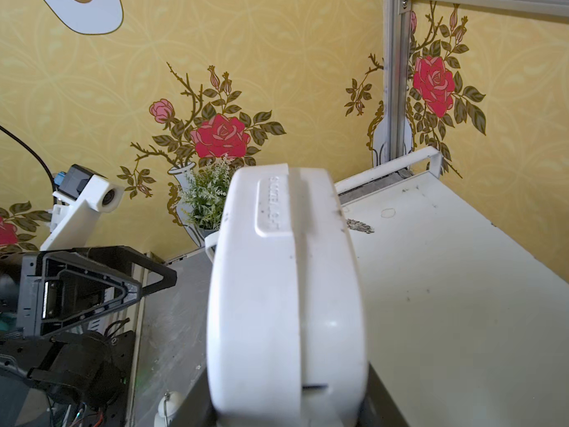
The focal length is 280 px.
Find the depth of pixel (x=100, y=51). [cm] 49.0
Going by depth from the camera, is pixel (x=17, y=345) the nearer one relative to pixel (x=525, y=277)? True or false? False
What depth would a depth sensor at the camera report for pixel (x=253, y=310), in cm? 6.3
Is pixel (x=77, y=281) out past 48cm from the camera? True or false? False
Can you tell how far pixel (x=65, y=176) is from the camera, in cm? 27.9
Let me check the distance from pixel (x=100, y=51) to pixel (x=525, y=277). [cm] 65.1
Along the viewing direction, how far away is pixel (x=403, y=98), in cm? 69.3
